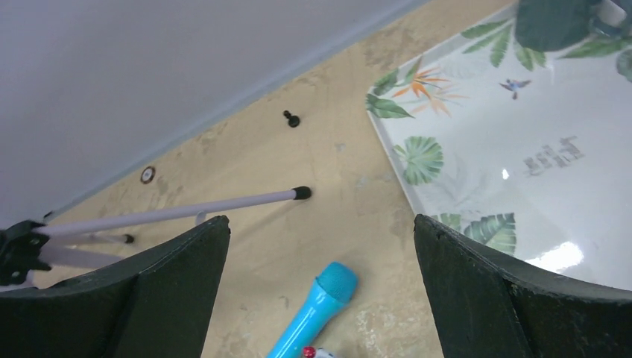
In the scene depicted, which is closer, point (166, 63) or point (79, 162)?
point (166, 63)

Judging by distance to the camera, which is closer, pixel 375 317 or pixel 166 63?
pixel 375 317

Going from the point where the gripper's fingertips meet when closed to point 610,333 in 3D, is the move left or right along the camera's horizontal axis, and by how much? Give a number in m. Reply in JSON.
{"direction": "right", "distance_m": 0.048}

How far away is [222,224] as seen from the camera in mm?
141

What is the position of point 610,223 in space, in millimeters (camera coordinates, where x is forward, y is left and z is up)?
(309, -279, -39)

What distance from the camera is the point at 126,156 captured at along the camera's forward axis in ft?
2.272

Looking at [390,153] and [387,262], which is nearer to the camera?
[387,262]

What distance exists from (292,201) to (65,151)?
0.507 metres

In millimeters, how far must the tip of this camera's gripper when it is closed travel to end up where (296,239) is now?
319

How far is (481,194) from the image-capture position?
0.369 meters

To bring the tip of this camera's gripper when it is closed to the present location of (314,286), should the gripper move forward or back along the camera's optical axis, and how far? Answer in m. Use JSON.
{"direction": "forward", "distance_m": 0.228}

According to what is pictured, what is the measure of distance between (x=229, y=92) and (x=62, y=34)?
0.252 m

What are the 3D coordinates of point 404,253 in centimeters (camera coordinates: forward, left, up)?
(39.0, -9.9, -8.5)

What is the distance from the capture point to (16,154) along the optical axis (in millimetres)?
625

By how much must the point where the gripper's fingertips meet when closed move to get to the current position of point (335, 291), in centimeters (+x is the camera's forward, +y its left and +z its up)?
(21.7, -1.7, -9.6)

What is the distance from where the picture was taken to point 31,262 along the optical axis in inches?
11.45

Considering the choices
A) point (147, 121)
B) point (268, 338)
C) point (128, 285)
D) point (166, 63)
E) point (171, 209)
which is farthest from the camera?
point (147, 121)

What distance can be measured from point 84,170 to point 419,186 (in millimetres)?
706

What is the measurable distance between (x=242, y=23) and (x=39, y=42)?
0.290 meters

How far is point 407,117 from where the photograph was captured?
448mm

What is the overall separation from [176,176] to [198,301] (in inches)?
22.41

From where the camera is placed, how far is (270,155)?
53.9cm

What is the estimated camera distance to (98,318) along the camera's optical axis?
2.43 inches

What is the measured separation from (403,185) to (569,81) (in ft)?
0.733

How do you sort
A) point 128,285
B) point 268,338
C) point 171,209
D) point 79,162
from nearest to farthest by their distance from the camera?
point 128,285
point 171,209
point 268,338
point 79,162

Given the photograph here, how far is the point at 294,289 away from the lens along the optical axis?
1.427 feet

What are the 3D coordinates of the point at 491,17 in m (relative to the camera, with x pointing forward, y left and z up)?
(0.435, -0.230, 0.225)
